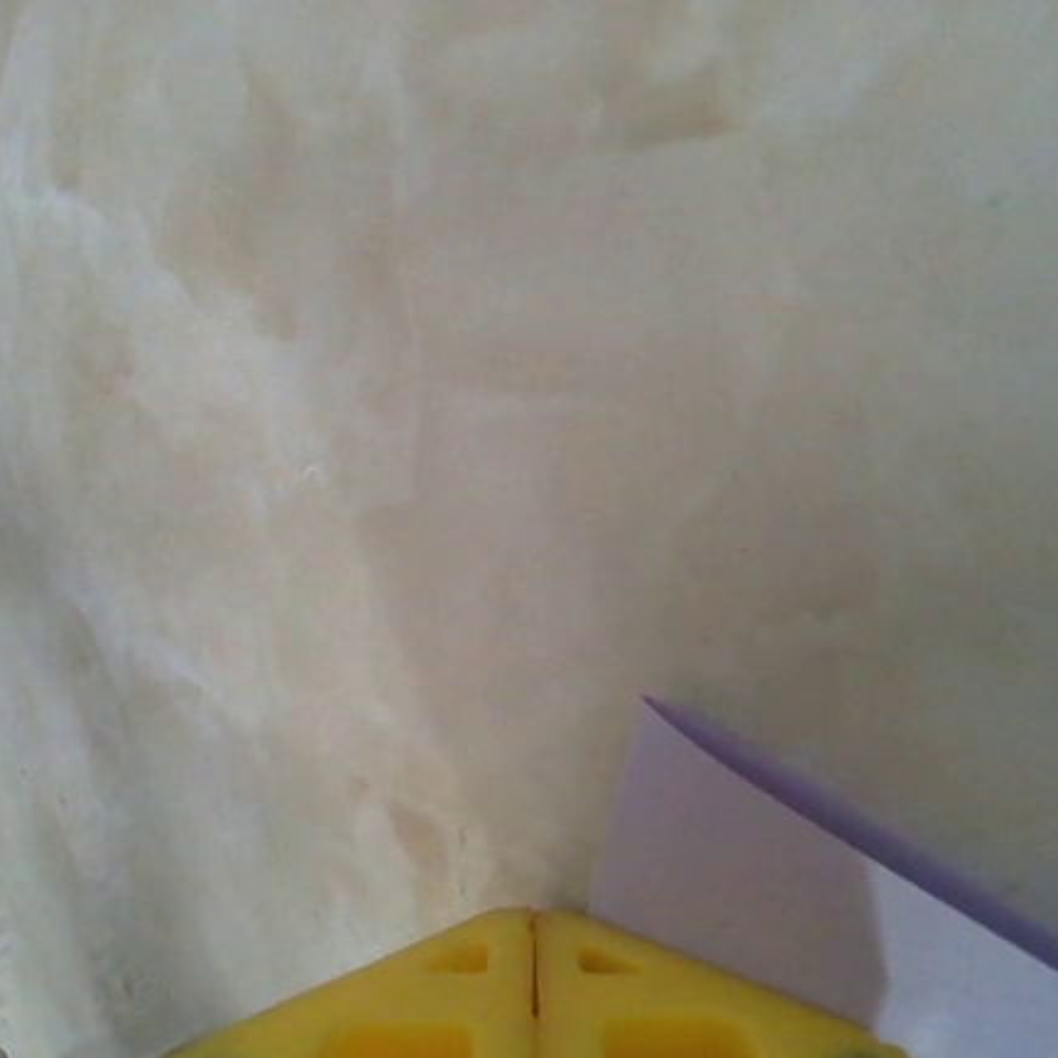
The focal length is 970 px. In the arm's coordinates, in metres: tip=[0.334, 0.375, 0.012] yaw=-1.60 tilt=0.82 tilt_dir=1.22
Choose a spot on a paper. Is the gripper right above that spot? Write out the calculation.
Paper: pixel (772, 895)
Spot straight below the gripper: (551, 951)
Error right in the image ≈ 0.024 m
Error up in the image ≈ 0.016 m
Image right, in the arm's axes = (cos(yaw), sin(yaw)) = (cos(-1.60), sin(-1.60)) = (-0.029, -1.000)
Image up, in the arm's axes = (-sin(yaw), cos(yaw)) = (1.000, -0.029)
Move = error right × image right + error up × image up = 0.024 × (-0.029, -1.000) + 0.016 × (1.000, -0.029) = (0.015, -0.024) m
Goal = tip + move = (0.334, 0.375) + (0.015, -0.024) = (0.349, 0.351) m
Distance to move = √(0.015² + (-0.024)²) = 0.028 m
Lined up (within 0.02 m)? 0.028 ≥ 0.02, so no
